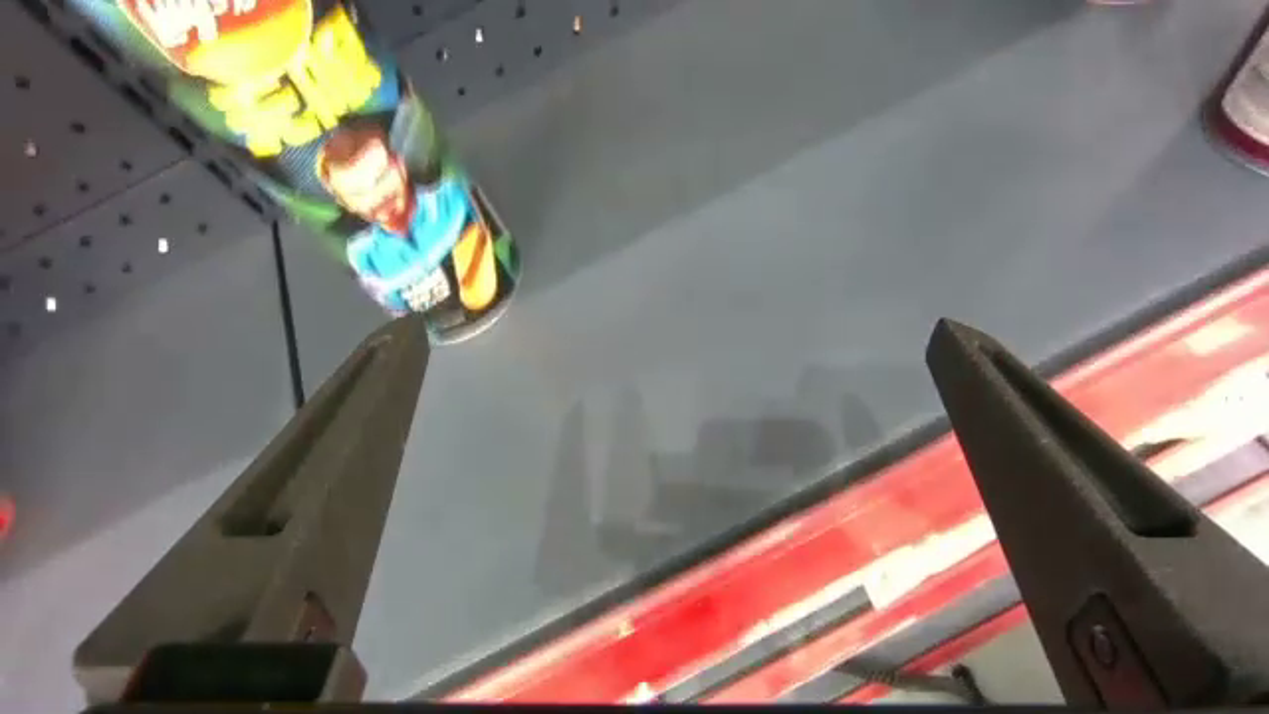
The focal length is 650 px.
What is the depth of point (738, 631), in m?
0.22
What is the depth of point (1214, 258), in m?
0.22
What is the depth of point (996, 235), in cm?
24.8
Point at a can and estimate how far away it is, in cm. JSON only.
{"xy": [274, 68], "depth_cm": 18.5}
